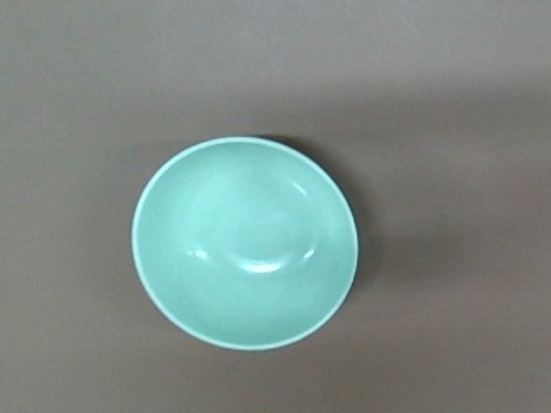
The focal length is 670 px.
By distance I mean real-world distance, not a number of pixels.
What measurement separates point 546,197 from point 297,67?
0.601ft

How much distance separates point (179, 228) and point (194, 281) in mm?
37

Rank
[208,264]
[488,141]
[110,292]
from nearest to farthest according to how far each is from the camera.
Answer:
[488,141], [208,264], [110,292]

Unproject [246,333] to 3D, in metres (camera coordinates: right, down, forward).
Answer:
(-0.018, 0.082, 0.433)

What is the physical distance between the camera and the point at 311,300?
1.411ft

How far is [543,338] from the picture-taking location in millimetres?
448

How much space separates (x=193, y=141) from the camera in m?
0.446

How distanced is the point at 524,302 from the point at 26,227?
13.57 inches

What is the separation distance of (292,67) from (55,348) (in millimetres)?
265

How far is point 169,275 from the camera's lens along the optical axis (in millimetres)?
436

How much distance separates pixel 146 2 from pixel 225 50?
55mm

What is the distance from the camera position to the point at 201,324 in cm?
43.3

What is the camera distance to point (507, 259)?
436 millimetres

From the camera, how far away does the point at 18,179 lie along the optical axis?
0.467 metres

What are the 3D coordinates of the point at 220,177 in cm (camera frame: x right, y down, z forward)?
(-3.3, -1.8, 43.0)

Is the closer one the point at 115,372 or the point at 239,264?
the point at 239,264

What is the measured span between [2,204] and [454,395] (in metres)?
0.340

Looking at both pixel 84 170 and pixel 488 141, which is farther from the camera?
pixel 84 170

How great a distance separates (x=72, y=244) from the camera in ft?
1.563

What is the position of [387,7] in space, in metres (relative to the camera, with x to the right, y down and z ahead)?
(0.068, -0.122, 0.403)

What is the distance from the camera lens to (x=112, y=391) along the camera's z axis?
505 mm

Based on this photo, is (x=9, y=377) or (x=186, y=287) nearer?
(x=186, y=287)

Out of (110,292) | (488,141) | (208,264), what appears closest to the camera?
(488,141)
